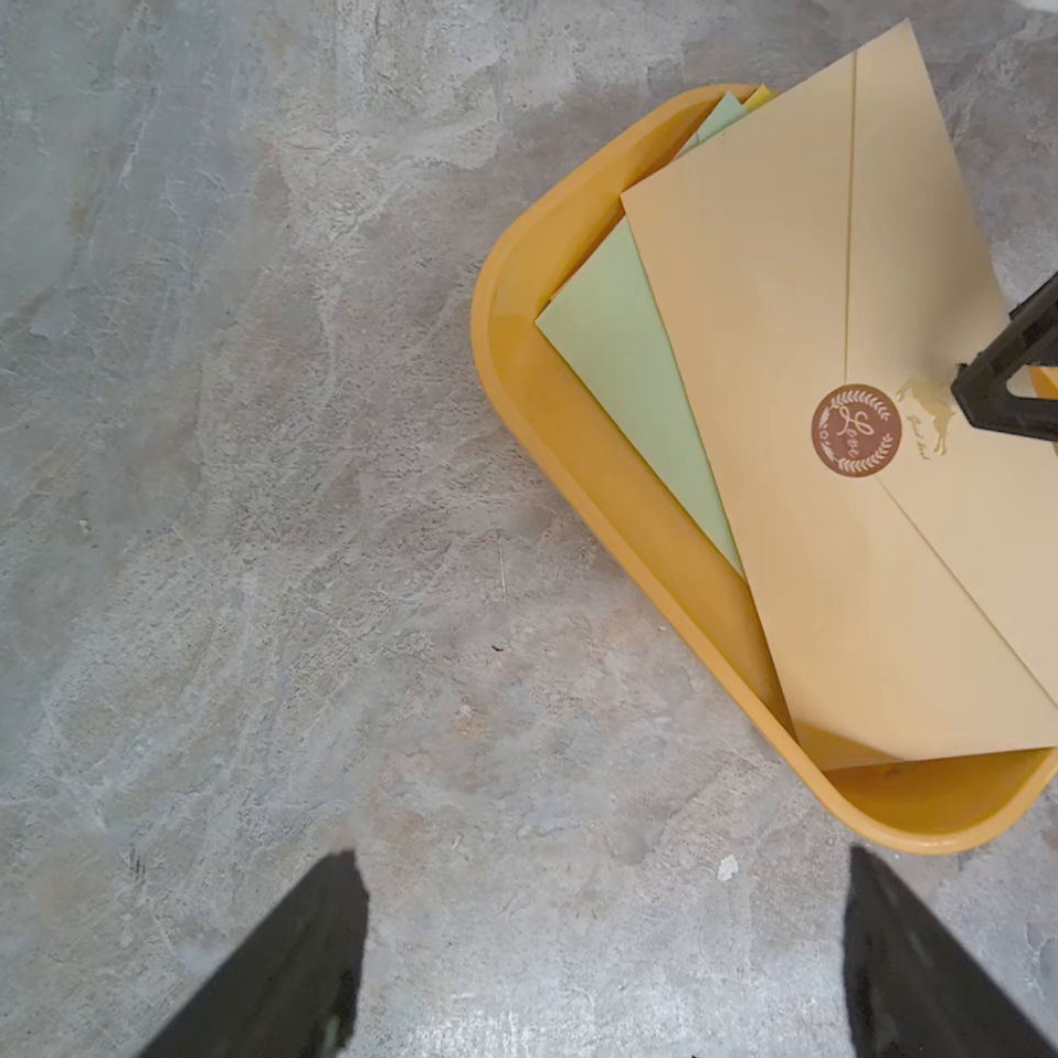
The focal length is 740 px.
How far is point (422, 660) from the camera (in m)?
0.278
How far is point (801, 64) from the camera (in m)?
0.353
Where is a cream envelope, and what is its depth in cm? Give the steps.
Location: (807, 239)
Endpoints: (765, 109), (980, 752)
Apparent size = sqrt((980 - 765)**2 + (752 - 109)**2) = 678 px
True size ~ 22.4 cm
Distance from the camera = focal length * true size / apparent size = 740 * 22.4 / 678 = 24.4 cm
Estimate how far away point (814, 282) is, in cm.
26.1
